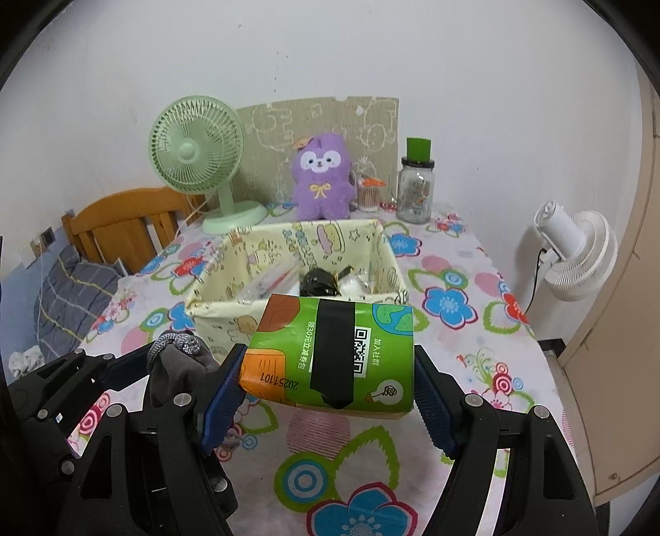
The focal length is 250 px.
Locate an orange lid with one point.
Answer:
[373, 183]

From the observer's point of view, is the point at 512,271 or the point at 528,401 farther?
the point at 512,271

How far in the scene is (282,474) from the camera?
16.9 centimetres

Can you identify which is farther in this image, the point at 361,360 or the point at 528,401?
the point at 528,401

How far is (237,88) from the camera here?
48.9 centimetres

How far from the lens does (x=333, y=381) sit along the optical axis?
9.6cm

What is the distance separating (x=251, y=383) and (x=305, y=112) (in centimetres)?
63.7

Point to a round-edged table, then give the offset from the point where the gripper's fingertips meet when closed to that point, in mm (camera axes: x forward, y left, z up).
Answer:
(474, 297), offset (202, -216, 14)

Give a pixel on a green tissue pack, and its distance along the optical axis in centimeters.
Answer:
(334, 355), 10.3 centimeters

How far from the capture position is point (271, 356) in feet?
0.341

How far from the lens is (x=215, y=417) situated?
70mm

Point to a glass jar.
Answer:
(415, 188)

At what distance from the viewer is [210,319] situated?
0.661 feet

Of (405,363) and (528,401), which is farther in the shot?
(528,401)

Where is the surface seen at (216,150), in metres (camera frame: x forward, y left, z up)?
(0.406, 0.214, 0.253)

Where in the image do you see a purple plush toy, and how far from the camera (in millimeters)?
[322, 182], 519 millimeters

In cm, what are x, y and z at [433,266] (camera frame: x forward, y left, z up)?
(40.0, -17.6, 2.7)

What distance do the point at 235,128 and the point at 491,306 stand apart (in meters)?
0.532

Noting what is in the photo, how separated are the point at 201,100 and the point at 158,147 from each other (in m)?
0.137

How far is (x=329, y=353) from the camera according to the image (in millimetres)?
104

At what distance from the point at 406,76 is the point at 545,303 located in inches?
39.57

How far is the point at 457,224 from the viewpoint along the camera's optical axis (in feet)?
1.731

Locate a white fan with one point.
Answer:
(576, 256)
